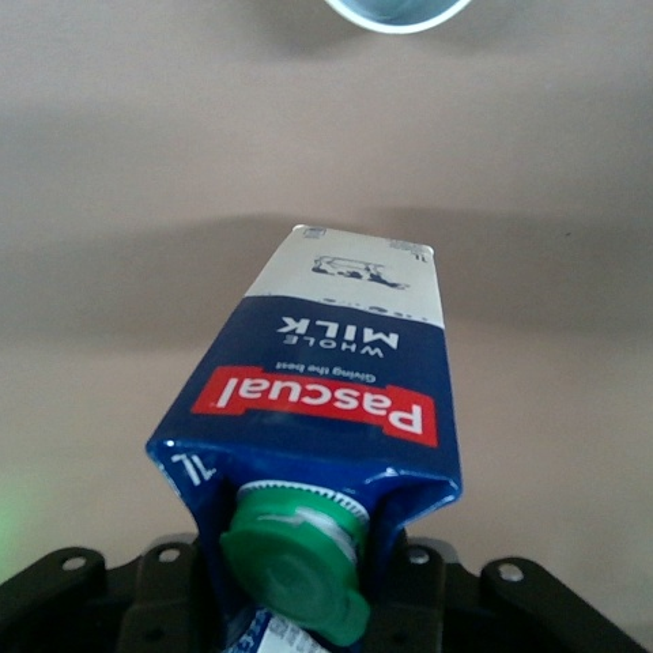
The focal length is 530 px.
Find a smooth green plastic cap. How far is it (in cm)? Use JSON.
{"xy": [293, 543], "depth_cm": 10.2}
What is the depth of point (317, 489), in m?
0.107
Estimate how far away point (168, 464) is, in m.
0.108
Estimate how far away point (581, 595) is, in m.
0.580
